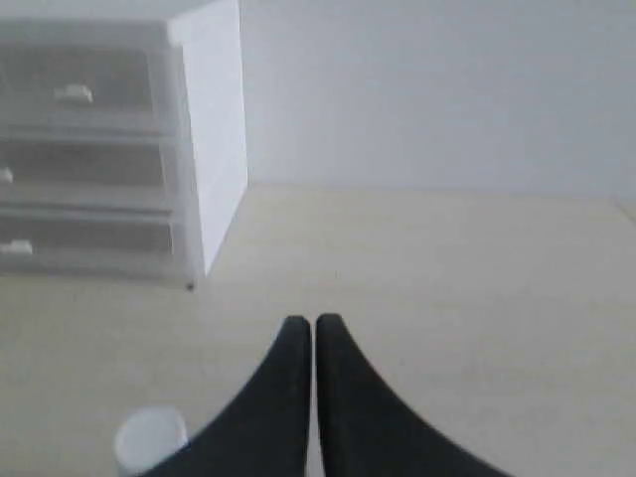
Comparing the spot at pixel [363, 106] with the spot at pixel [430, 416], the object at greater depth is the spot at pixel [363, 106].
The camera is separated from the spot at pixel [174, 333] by 43.7cm.
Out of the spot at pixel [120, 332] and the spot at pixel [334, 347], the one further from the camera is the spot at pixel [120, 332].
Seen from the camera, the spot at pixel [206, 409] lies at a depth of 36.4cm.
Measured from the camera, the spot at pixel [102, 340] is 42.7cm away.
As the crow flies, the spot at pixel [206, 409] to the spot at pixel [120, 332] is 12.3cm.
